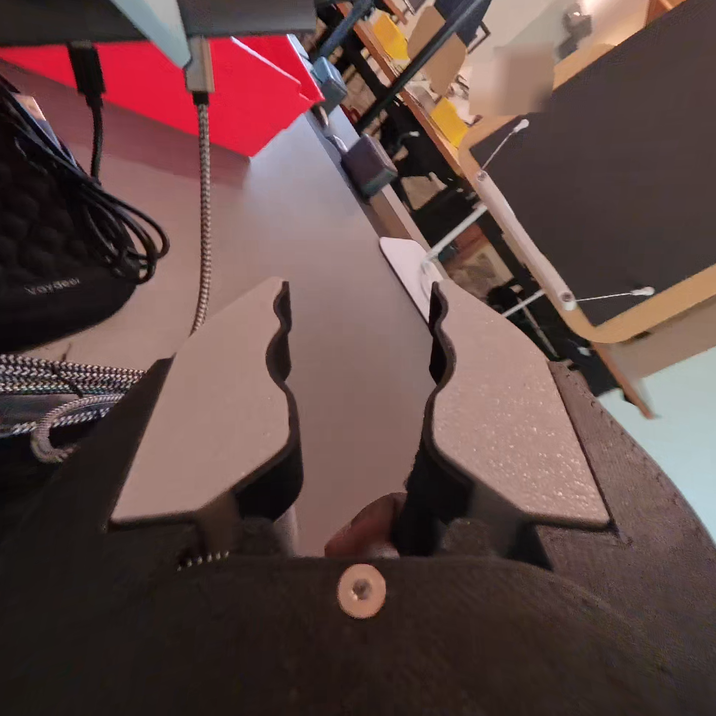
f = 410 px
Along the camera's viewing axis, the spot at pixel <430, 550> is 26.6 cm out.
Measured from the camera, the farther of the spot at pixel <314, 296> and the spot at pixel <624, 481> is the spot at pixel <314, 296>.
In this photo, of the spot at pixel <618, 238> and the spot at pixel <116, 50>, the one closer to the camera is the spot at pixel <116, 50>.
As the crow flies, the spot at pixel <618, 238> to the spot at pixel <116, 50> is 53.6 cm.
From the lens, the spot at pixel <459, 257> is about 282.9 cm away.
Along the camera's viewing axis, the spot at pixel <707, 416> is 389.3 cm out.
